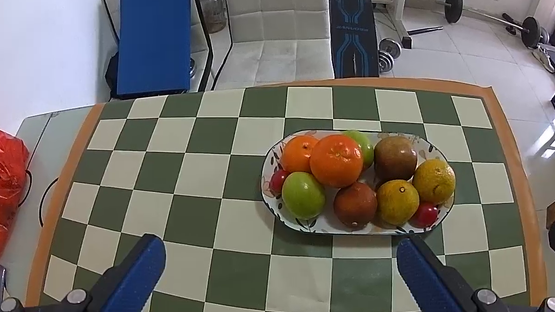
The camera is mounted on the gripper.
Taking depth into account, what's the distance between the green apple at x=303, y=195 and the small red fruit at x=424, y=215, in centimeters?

about 16.0 cm

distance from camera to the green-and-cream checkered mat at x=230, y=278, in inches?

about 13.4 in

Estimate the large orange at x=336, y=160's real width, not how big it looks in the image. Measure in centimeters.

about 6.3 cm

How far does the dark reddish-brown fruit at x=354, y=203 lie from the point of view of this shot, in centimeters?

about 31.9 cm

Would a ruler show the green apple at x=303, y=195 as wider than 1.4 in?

yep

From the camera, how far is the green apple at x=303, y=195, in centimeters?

about 33.2 cm

